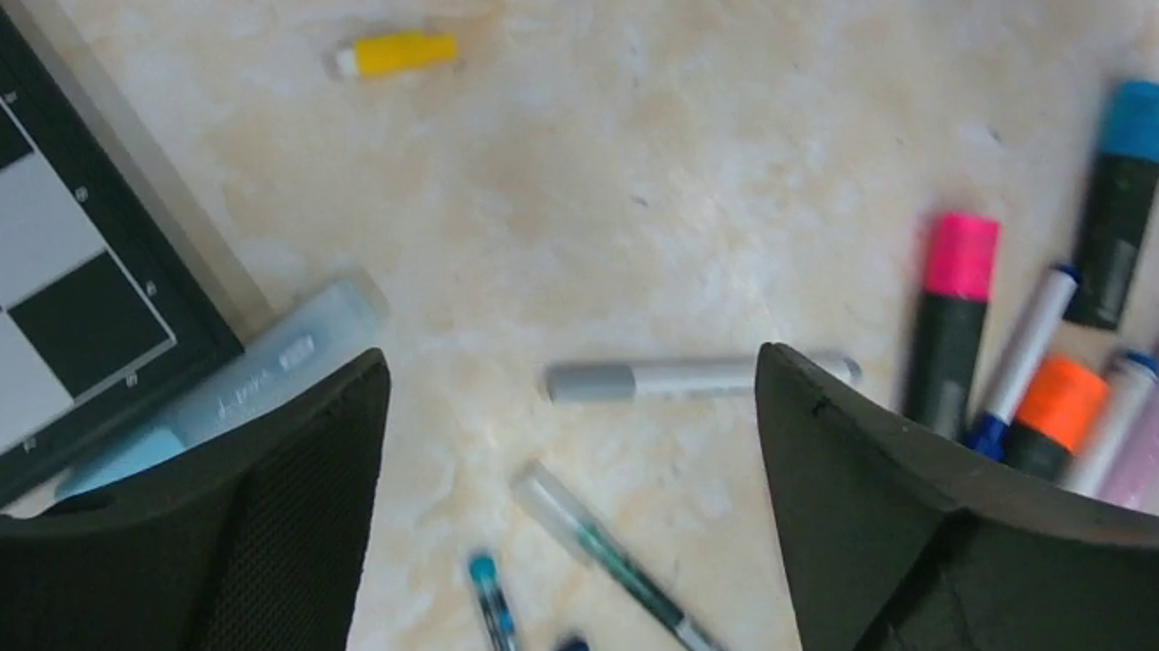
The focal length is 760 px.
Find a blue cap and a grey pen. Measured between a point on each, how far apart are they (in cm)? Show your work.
Blue cap: pixel (1140, 123), depth ≈ 31.1 cm
Grey pen: pixel (682, 376), depth ≈ 28.4 cm
Gap across the image ≈ 21.9 cm
Depth gap = 31.1 - 28.4 = 2.7 cm
Distance = √(gap across the image² + depth gap²) = √(21.9² + 2.7²) = 22.1 cm
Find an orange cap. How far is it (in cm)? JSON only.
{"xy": [1063, 399], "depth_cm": 30.8}
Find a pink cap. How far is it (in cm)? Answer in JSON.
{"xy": [961, 258], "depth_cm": 29.7}
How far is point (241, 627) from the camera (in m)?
0.081
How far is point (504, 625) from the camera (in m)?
0.275
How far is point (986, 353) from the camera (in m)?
0.318
